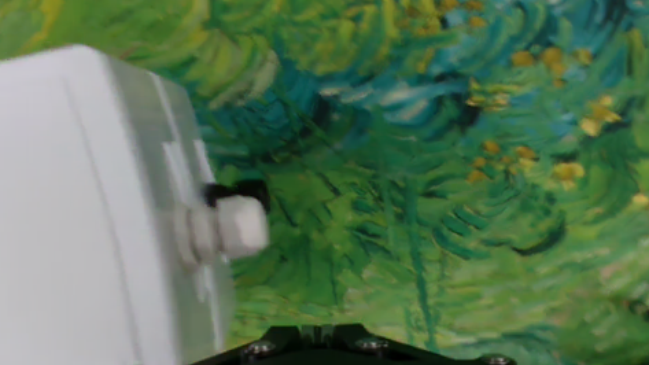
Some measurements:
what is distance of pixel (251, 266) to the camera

Pixel (251, 266) sits about 0.441 meters away.

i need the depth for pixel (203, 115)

Its depth is about 0.429 meters.

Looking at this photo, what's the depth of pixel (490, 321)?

0.455 meters.

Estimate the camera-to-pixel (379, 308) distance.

I'd estimate 0.450 meters.

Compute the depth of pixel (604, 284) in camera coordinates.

Around 0.456 meters.

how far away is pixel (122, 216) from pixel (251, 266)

Somewhere around 0.208 meters.

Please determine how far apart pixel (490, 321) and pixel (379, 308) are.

About 0.082 meters, straight-line.

